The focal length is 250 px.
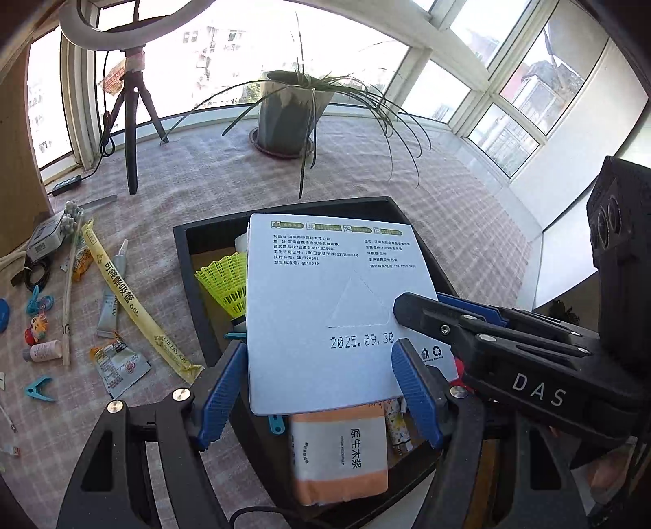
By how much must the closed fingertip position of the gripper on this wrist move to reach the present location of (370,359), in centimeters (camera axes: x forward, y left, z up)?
(-0.8, -2.5, -0.8)

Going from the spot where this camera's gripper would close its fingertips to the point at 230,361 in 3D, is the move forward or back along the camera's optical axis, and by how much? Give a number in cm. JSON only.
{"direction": "back", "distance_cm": 3.6}

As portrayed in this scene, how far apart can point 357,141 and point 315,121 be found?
0.712 feet

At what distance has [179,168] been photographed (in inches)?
13.40

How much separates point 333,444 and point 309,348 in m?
0.12

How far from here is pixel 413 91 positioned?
776 mm

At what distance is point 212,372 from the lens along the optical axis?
0.280ft

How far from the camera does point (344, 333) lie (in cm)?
12.6

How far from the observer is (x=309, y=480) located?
0.506 feet

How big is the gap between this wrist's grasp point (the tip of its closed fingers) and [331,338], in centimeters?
1.0

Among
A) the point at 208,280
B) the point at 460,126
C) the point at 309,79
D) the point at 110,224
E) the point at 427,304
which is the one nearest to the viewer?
the point at 427,304

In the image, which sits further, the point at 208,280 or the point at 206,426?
the point at 208,280

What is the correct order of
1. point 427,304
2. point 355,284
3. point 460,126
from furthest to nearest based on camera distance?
point 460,126 > point 355,284 > point 427,304

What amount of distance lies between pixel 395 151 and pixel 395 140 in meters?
0.09

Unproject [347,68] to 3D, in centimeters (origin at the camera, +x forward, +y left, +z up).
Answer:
(52.6, -7.1, 58.6)

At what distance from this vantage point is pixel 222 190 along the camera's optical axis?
345 millimetres

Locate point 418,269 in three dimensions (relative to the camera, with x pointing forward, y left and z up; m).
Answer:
(0.161, -0.065, 0.005)

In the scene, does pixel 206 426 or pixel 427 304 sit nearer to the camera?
pixel 206 426

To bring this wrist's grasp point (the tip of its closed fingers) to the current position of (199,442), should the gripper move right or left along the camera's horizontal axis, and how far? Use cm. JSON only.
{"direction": "left", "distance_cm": 3.6}

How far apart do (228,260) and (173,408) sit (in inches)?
6.93

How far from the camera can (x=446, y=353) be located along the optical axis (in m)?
0.13

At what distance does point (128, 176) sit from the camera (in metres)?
0.27

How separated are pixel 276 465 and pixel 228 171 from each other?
0.41m

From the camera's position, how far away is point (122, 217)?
265 millimetres

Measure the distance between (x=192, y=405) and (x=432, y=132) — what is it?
124.6 cm

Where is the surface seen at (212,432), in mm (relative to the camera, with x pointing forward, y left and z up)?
(64, 35, -50)

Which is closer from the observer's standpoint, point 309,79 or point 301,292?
point 301,292
